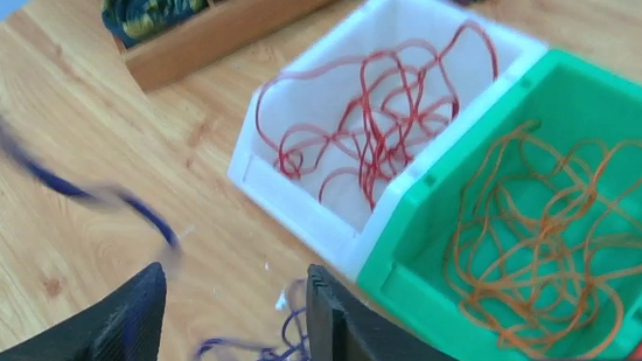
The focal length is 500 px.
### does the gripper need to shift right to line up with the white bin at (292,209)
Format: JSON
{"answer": true}

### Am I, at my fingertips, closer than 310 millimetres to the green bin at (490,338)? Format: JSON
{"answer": true}

